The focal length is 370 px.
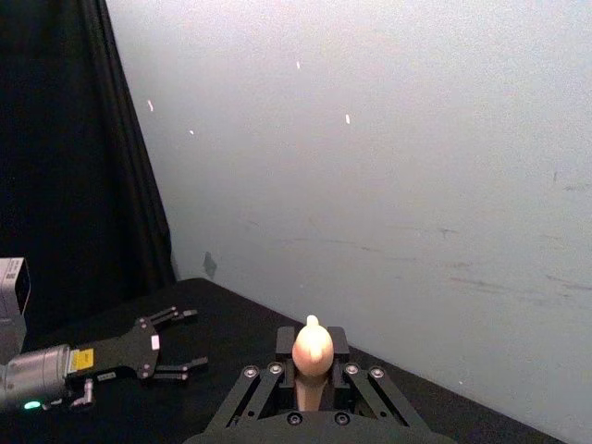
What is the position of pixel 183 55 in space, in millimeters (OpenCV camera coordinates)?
(-223, -336, 731)

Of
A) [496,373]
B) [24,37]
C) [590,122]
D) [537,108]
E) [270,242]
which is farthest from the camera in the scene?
[24,37]

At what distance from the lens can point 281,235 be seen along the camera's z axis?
26.12 inches

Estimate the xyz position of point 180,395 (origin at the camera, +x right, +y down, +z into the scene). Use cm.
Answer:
(-16.7, 25.6, 53.4)

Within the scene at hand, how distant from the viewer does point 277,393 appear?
5.03 inches

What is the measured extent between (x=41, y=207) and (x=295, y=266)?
0.67 meters

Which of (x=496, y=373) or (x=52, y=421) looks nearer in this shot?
(x=496, y=373)

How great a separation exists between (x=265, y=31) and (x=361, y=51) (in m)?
0.19

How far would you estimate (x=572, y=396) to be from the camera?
37.2cm

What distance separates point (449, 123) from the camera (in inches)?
15.29

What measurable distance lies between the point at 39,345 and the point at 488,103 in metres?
0.91

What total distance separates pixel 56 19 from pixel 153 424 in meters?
0.93

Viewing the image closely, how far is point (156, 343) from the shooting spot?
0.43 m

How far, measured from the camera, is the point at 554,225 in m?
0.34

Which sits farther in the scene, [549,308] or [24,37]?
[24,37]

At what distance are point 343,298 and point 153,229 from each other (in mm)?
650

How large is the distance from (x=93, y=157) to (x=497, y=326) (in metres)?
0.97

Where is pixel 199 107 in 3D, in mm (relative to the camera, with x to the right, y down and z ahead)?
(-193, -234, 743)

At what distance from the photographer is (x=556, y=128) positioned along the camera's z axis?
32.0cm

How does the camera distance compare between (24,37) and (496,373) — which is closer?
(496,373)

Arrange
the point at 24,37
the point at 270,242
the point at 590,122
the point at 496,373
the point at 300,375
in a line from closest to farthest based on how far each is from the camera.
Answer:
the point at 300,375
the point at 590,122
the point at 496,373
the point at 270,242
the point at 24,37

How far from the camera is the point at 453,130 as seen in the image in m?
0.39

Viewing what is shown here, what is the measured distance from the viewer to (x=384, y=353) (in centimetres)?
55.4
